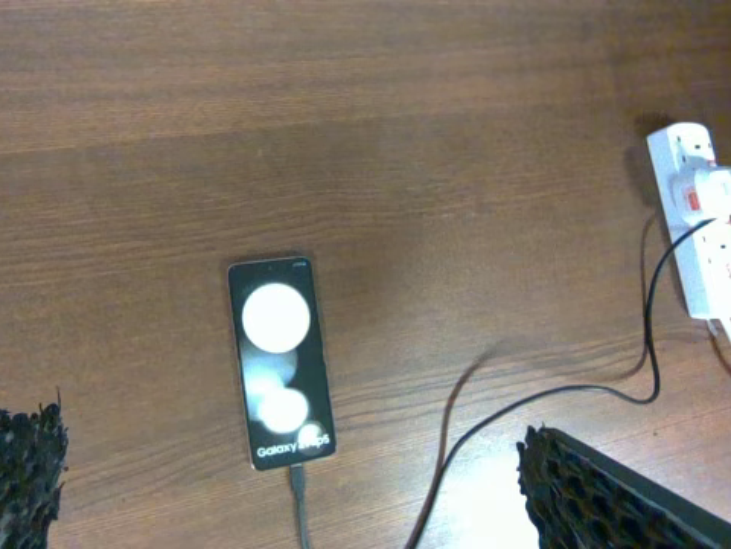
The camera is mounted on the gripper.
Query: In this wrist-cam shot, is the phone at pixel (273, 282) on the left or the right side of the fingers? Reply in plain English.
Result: My answer: left.
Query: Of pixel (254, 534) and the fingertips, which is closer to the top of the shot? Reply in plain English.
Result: The fingertips are closer to the top edge than pixel (254, 534).
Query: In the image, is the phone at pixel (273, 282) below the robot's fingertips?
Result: No.
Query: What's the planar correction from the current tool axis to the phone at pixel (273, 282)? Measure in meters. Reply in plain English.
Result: Shift 0.024 m to the left and 0.112 m down.
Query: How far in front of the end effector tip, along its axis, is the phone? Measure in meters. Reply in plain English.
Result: Roughly 0.293 m ahead of the tips.
